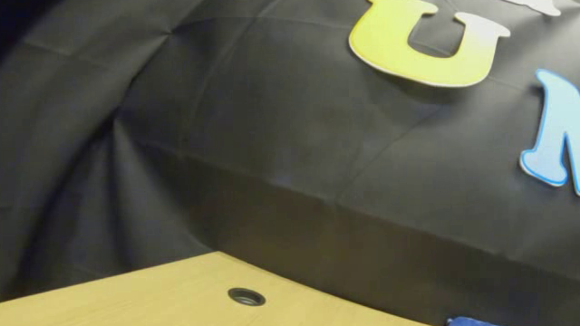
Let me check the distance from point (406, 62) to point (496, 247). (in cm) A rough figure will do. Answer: ~46 cm
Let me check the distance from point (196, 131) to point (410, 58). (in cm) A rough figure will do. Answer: ~47 cm
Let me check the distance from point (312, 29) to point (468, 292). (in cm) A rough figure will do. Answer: ~72 cm
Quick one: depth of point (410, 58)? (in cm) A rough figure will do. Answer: ~54 cm
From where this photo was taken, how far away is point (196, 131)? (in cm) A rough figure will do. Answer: ~60 cm
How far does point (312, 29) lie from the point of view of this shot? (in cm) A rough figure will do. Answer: ~61 cm
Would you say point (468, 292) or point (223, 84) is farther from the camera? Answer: point (223, 84)
